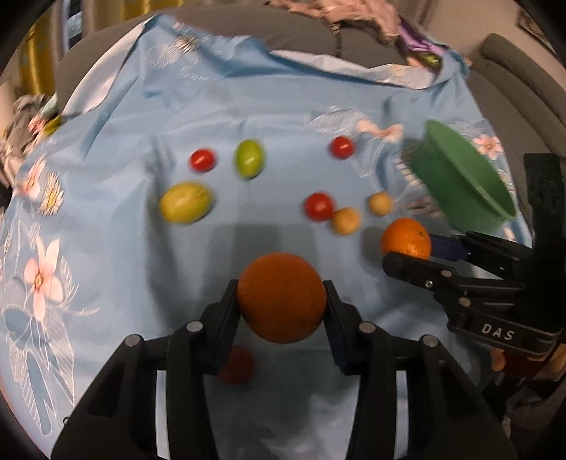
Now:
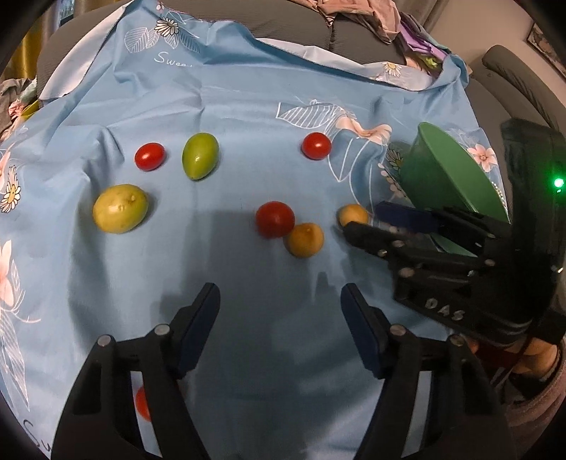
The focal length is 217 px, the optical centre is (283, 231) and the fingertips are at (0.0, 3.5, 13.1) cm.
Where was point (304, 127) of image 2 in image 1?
[330, 131]
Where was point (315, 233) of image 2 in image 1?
[354, 213]
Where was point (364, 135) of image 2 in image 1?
[381, 135]
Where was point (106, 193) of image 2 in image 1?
[173, 189]
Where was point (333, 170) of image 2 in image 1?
[359, 166]
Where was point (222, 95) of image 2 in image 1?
[255, 106]
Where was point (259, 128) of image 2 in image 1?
[294, 135]
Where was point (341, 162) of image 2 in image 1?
[365, 160]
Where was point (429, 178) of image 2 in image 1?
[439, 170]
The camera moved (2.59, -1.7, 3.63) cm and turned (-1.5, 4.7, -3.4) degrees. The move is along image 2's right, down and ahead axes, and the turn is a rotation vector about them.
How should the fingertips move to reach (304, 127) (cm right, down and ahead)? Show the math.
Same point in image 1: (330, 131)
Lens distortion: too large to triangulate
Depth by eye: about 23.6 cm
Right of the camera: about 2.4 cm
Down from the camera: about -12.4 cm
Offset = (right, down, depth) - fingertips = (2.4, -12.4, 23.6) - (0.0, 3.5, 13.1) = (2.4, -15.9, 10.5) cm
Would the fingertips close on that exact spot? no
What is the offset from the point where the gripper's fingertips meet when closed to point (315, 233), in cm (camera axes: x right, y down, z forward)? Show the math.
Same point in image 1: (354, 213)
Lens distortion: too large to triangulate
Depth by eye: about 15.3 cm
Right of the camera = (x - centre x) * depth / focal length = (315 - 283) * 15.3 / 217 = 2.3 cm
Down from the camera = (y - centre y) * depth / focal length = (233 - 231) * 15.3 / 217 = 0.1 cm
Offset = (right, down, depth) - fingertips = (2.3, 0.1, 15.3) - (0.0, 3.5, 13.1) = (2.3, -3.4, 2.2) cm
Would the fingertips close on that exact spot? no
